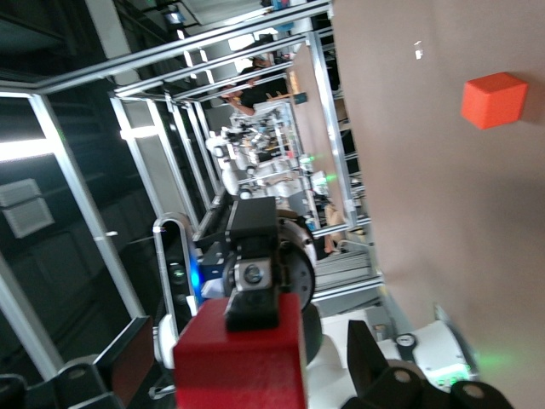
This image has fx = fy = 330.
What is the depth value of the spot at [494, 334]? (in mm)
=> 622 millimeters
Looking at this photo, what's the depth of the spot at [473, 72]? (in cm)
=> 48.5 centimeters
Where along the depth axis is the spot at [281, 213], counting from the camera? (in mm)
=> 270 millimeters
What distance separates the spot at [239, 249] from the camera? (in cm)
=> 16.8 centimeters
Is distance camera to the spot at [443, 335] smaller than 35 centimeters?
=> No
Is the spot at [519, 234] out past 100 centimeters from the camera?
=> No
